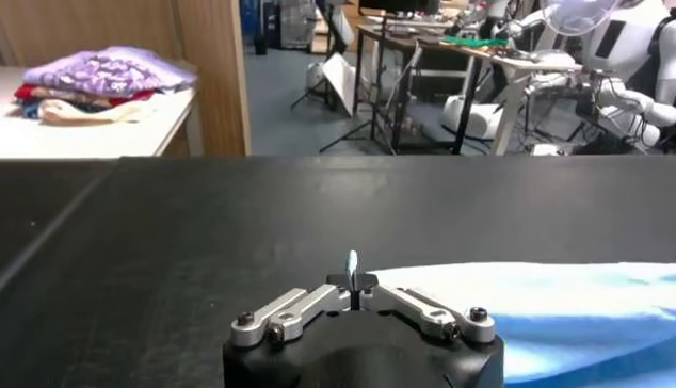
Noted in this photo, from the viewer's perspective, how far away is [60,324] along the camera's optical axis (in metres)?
0.276

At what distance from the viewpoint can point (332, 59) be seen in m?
3.124

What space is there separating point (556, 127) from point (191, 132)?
3.244 metres

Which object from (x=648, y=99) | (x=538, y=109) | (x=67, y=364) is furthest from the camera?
(x=538, y=109)

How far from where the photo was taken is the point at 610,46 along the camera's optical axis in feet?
5.410

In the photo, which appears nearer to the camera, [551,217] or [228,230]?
[228,230]

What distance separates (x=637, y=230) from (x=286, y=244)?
44.5cm

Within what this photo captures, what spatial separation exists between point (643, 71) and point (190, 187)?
2.058 m

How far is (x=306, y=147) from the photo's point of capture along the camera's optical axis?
2534 mm

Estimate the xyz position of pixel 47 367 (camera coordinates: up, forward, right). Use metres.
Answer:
(-0.123, 0.246, -0.207)

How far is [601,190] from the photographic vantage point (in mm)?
534

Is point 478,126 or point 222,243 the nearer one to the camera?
point 222,243

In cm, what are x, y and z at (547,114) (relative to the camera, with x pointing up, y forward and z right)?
(75.7, 332.5, 200.2)

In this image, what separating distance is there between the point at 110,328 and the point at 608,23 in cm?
221.6

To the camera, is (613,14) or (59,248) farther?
(613,14)

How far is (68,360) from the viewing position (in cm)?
25.1

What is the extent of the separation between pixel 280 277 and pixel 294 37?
6.022 meters

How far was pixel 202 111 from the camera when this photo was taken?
1076mm

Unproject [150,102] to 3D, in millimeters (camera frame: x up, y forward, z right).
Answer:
(180, 689, -371)

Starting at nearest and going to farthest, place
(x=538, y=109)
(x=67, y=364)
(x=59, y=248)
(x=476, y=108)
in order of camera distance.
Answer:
1. (x=67, y=364)
2. (x=59, y=248)
3. (x=476, y=108)
4. (x=538, y=109)

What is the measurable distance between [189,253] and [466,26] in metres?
3.101

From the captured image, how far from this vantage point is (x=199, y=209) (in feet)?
1.385

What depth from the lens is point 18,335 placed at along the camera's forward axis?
266 mm
